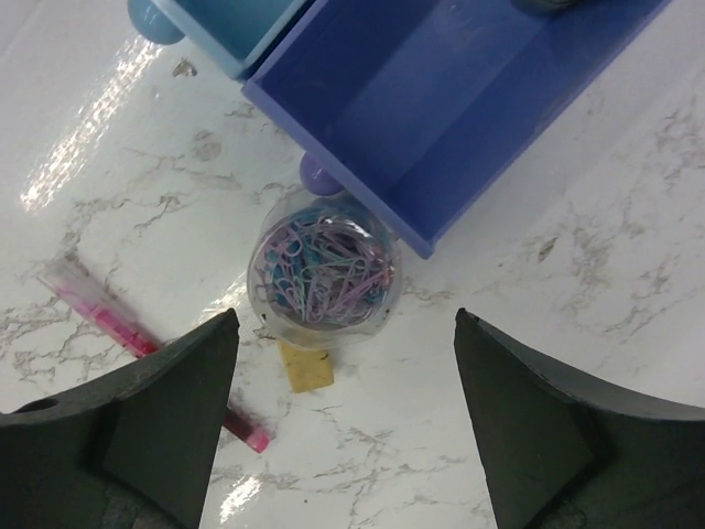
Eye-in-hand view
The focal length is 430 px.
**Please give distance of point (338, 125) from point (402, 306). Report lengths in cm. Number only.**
9.6

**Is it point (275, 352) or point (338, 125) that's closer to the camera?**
point (338, 125)

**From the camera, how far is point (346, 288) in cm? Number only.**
16.8

